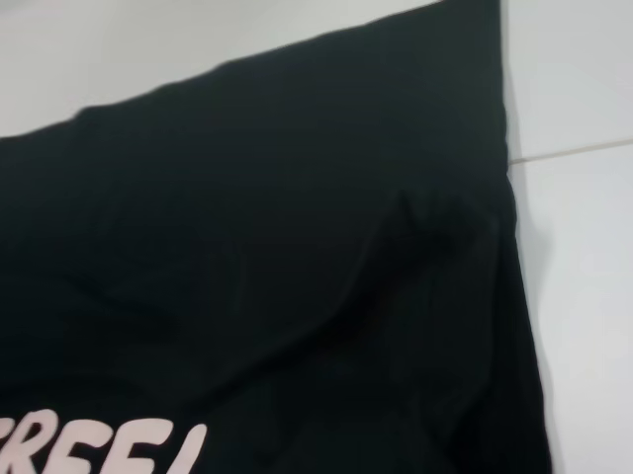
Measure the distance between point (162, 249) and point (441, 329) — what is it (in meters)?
0.216

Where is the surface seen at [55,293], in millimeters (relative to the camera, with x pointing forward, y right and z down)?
(423, -186, 39)

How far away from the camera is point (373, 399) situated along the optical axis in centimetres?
27.5

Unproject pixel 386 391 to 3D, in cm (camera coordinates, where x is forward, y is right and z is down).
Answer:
(27.5, 2.9, 7.0)

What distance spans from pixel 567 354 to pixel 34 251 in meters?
0.398

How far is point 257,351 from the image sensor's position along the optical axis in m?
0.316

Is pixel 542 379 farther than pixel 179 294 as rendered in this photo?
No

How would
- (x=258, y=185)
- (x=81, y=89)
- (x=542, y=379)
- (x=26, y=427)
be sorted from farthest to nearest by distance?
(x=81, y=89), (x=258, y=185), (x=26, y=427), (x=542, y=379)

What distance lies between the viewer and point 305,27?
22.03 inches

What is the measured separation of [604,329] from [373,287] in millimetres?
109

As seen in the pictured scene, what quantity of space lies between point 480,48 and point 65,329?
13.40 inches

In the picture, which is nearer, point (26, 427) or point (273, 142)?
point (26, 427)

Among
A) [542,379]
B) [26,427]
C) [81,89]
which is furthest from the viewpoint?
[81,89]

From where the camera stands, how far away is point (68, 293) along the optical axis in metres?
0.417

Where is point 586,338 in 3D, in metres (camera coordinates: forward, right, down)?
(0.260, 0.114, 0.043)

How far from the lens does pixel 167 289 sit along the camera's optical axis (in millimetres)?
382

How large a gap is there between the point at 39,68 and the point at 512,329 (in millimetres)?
714

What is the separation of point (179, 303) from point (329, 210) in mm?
109

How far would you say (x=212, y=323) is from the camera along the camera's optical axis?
1.141 ft

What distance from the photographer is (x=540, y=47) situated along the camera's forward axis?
15.90 inches

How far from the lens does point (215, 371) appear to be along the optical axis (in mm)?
319

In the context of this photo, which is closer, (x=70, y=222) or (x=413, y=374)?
(x=413, y=374)

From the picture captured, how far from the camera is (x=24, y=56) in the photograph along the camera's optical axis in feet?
2.715
